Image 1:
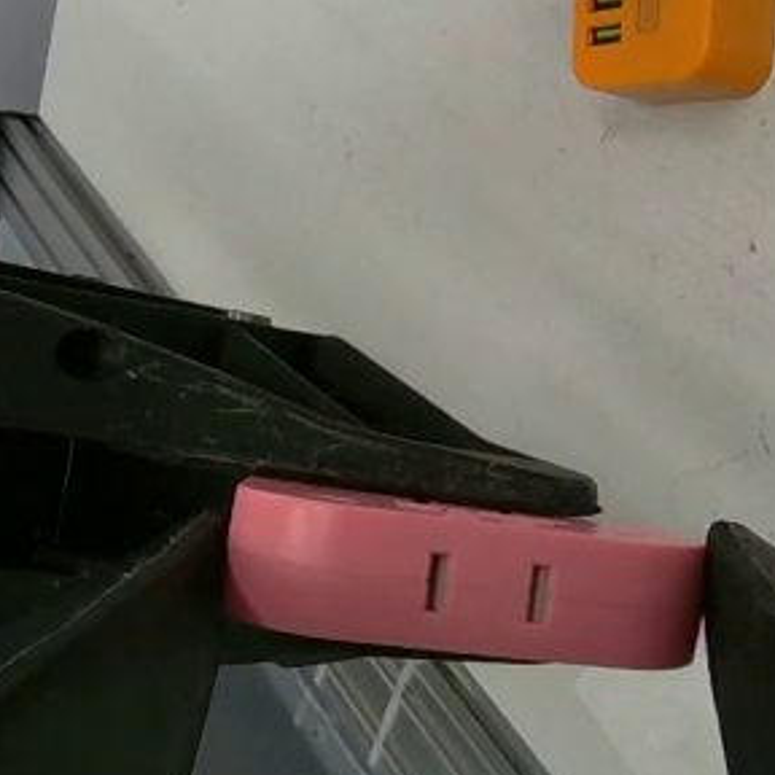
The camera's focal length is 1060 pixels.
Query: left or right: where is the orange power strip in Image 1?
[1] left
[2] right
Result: [2] right
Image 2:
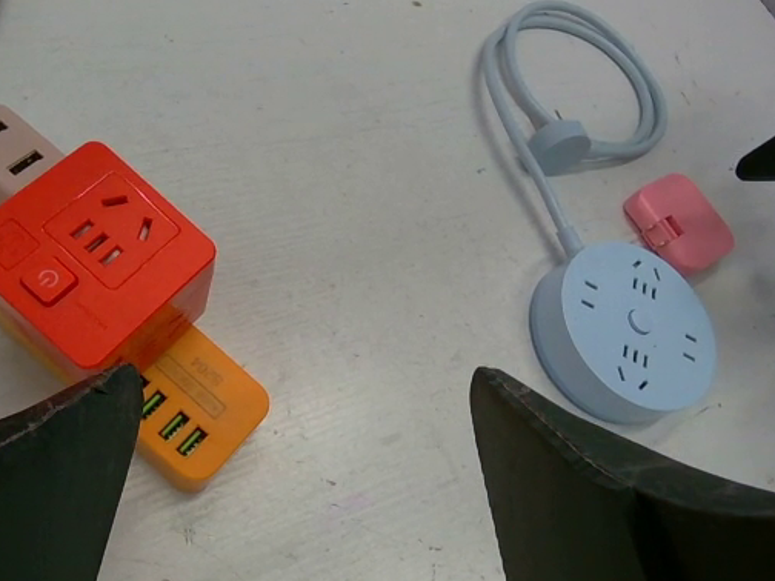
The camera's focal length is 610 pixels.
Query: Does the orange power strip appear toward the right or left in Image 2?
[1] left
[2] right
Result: [1] left
